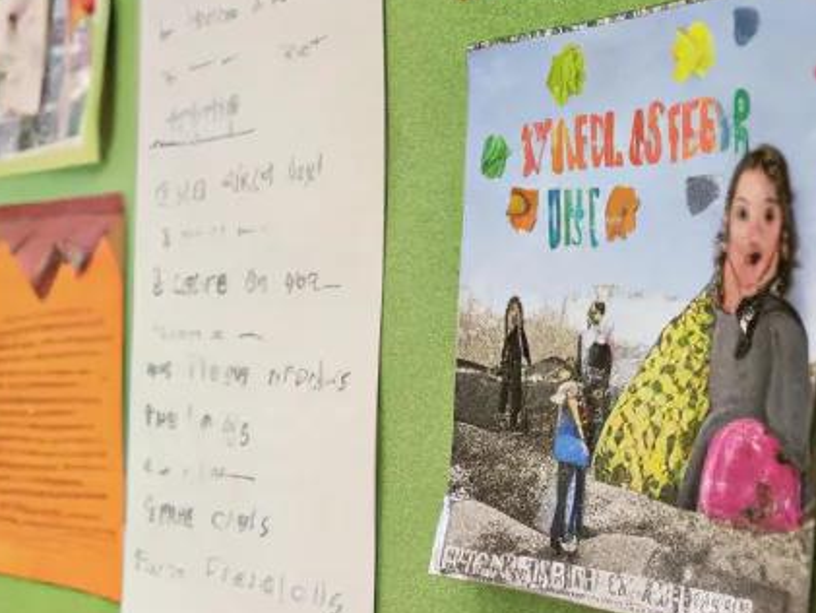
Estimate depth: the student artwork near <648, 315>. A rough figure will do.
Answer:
about 112 centimeters
